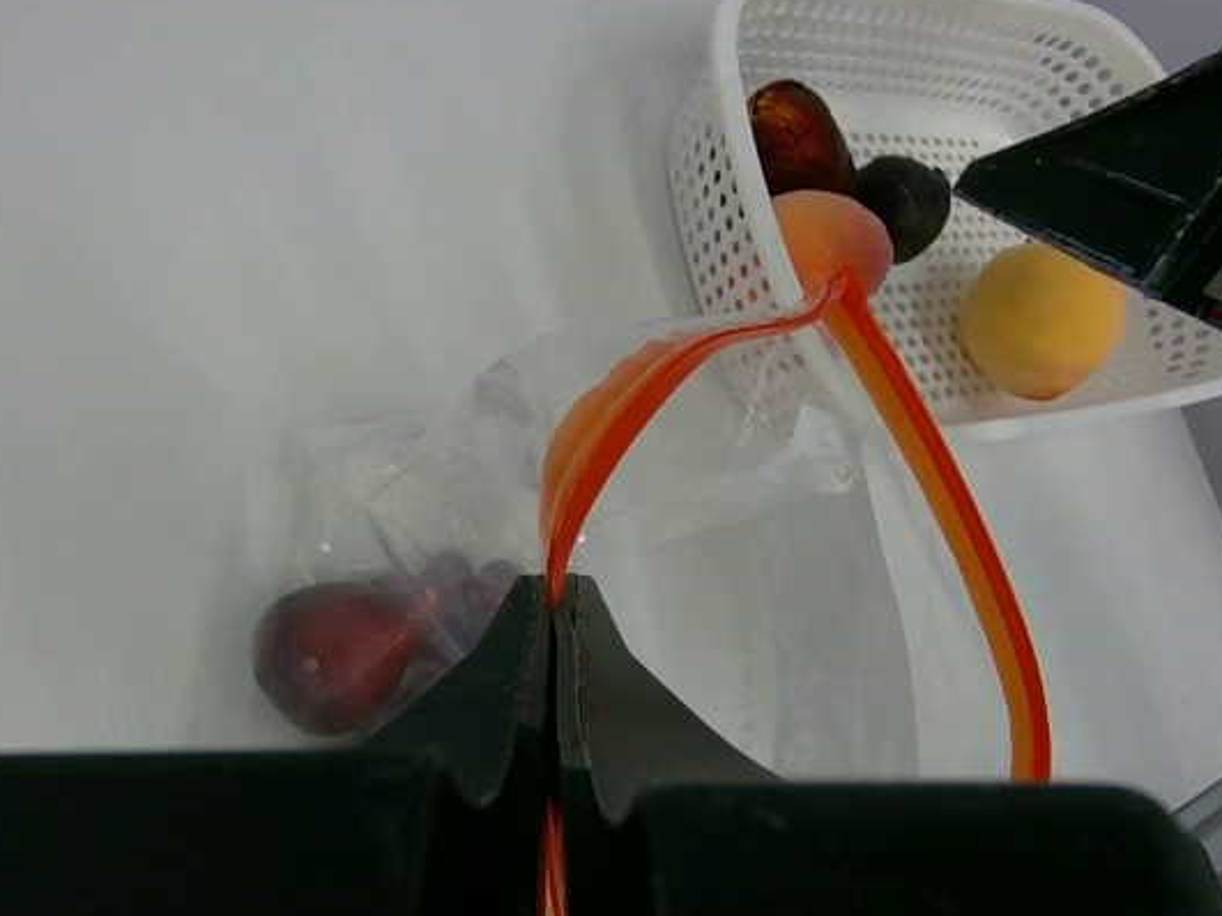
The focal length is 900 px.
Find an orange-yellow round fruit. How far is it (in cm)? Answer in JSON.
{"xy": [1039, 316], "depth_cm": 46.8}
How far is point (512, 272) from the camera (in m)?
0.409
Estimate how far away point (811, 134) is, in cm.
41.8
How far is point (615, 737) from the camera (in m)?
0.083
